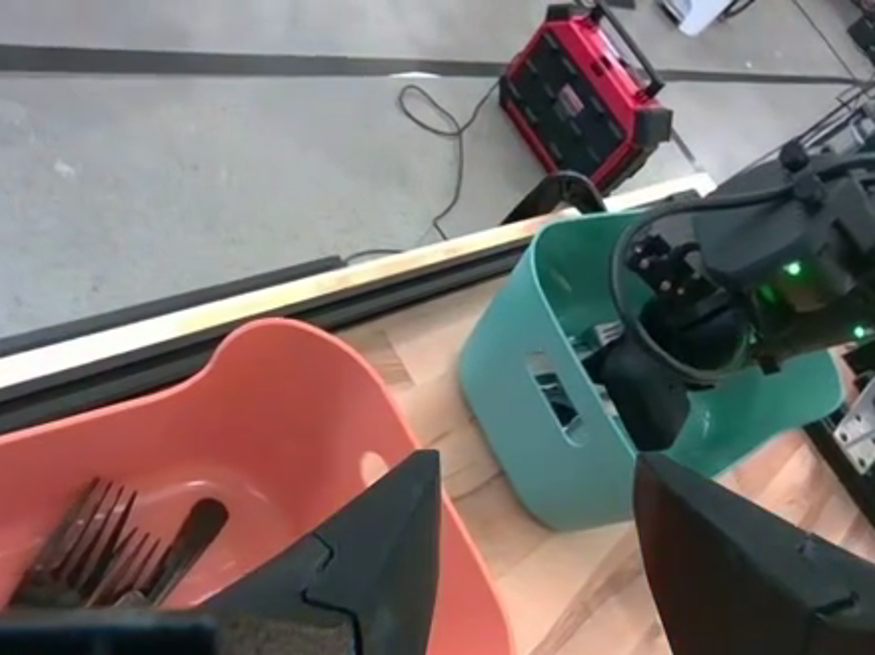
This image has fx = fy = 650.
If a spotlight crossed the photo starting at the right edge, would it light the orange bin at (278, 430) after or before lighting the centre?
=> After
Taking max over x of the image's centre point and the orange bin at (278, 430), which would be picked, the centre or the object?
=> The centre
